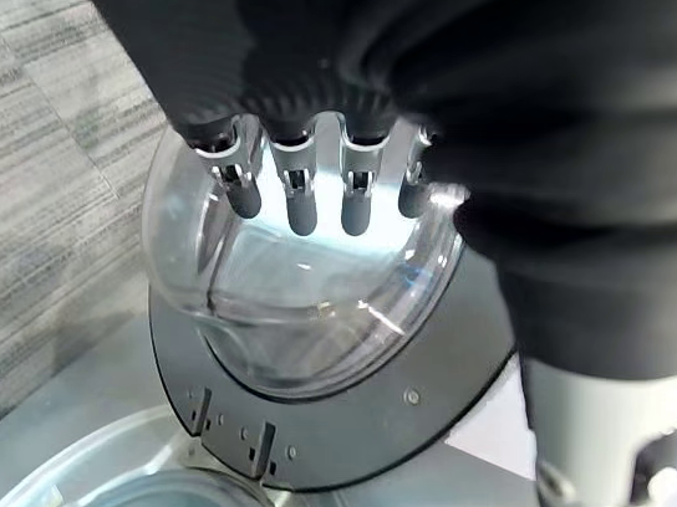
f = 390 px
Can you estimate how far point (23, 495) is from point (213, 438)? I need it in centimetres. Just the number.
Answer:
21.4
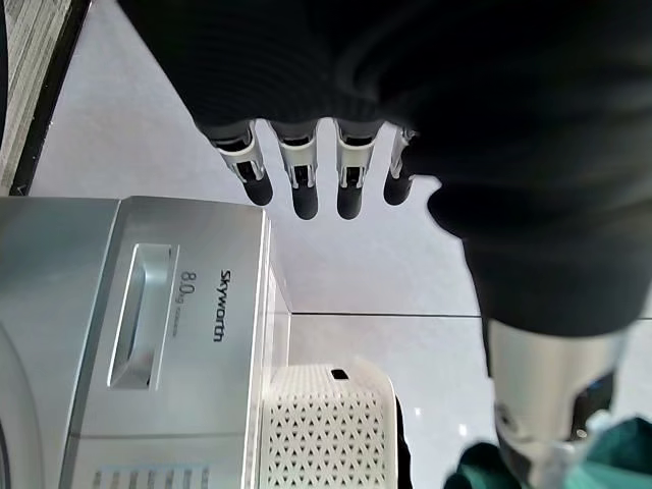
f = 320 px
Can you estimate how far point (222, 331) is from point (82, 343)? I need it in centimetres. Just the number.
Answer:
10.6
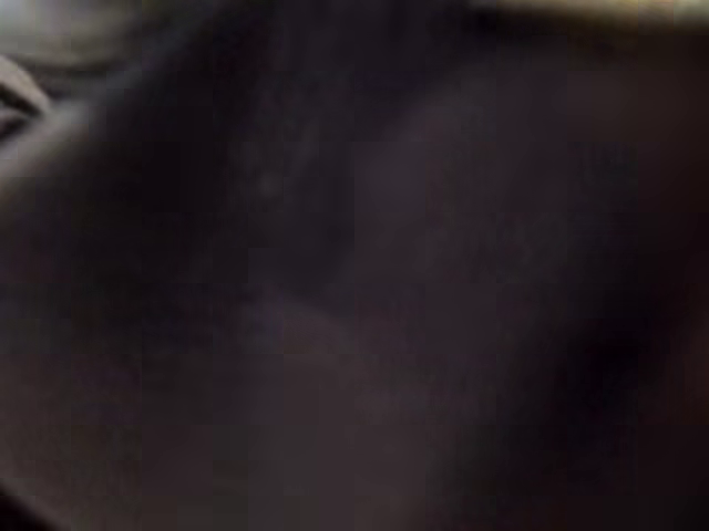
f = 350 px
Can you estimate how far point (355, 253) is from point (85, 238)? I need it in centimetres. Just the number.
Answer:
5.8
